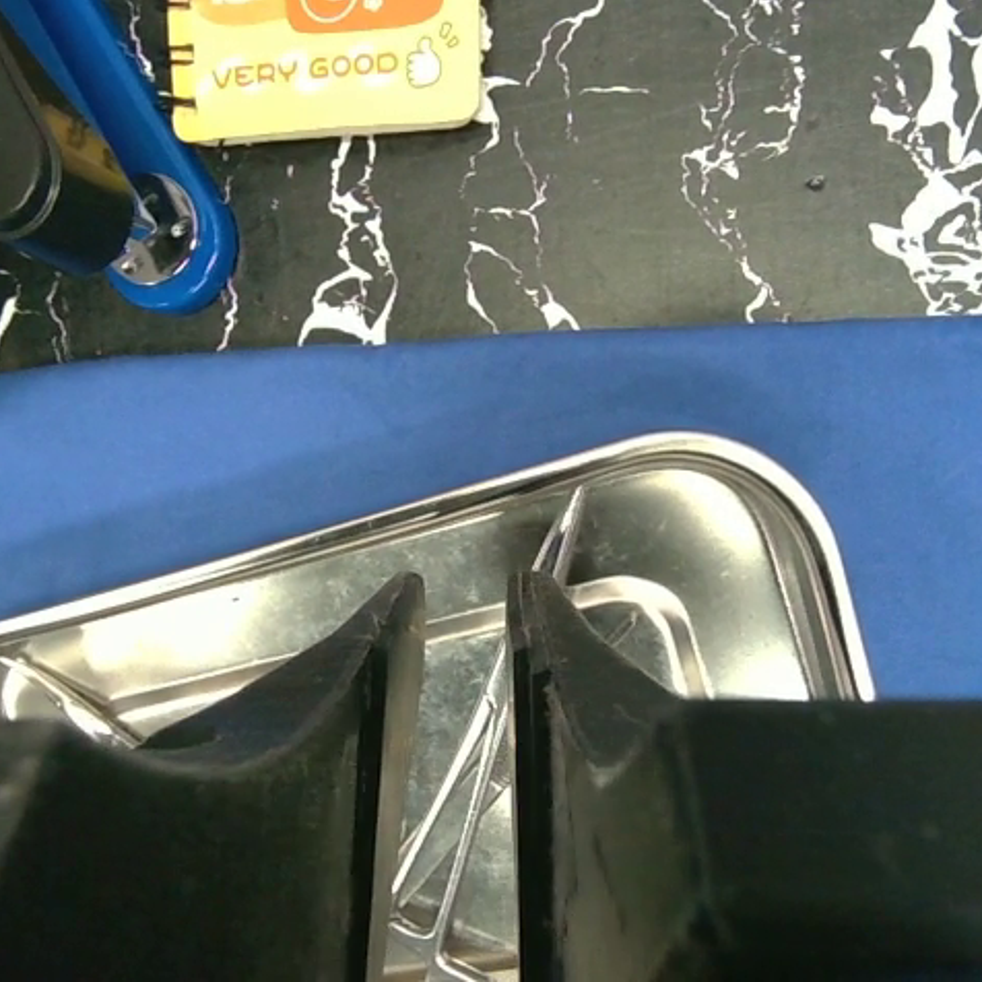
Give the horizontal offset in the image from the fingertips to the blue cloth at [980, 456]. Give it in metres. right by 0.111 m
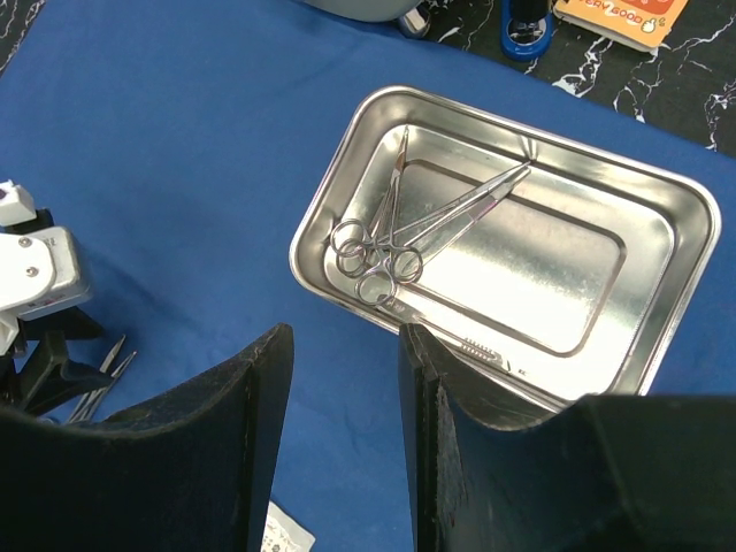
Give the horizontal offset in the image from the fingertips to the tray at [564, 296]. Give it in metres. right by 0.144 m
